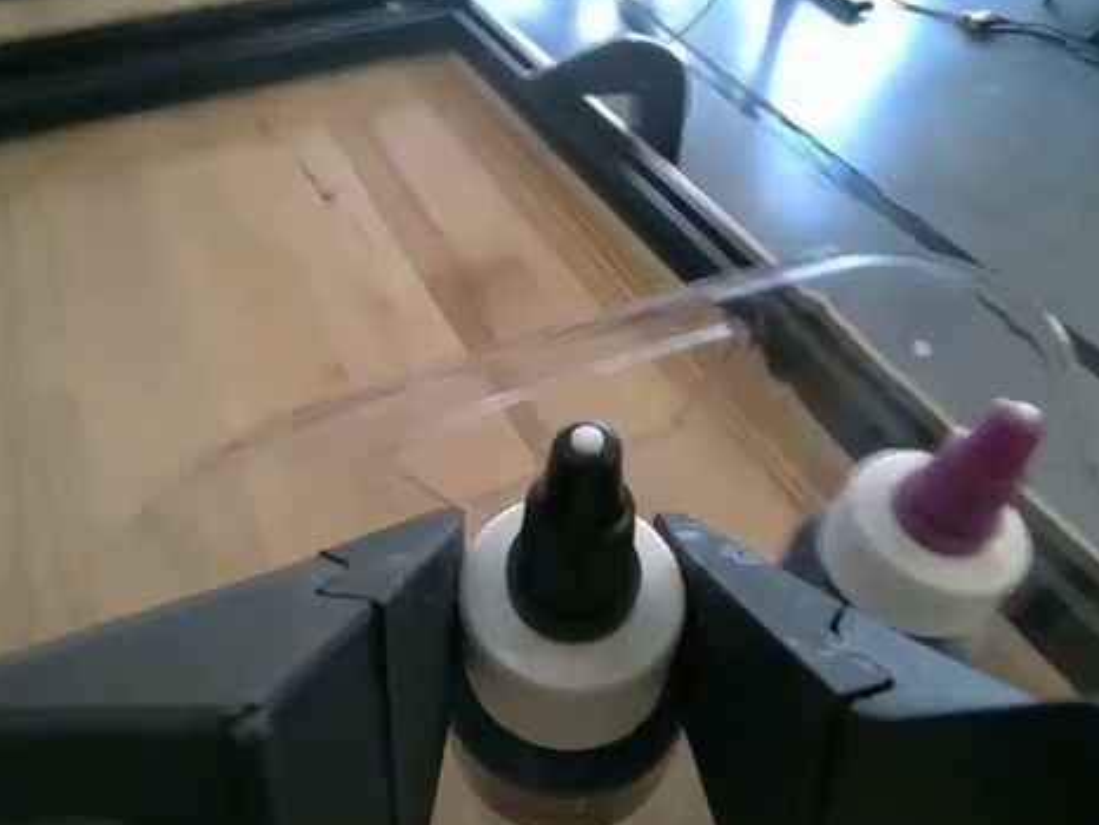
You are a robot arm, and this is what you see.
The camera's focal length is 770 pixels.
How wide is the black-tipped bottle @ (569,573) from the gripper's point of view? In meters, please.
0.013 m

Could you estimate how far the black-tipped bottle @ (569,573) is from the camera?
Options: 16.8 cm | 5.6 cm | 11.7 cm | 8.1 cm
8.1 cm

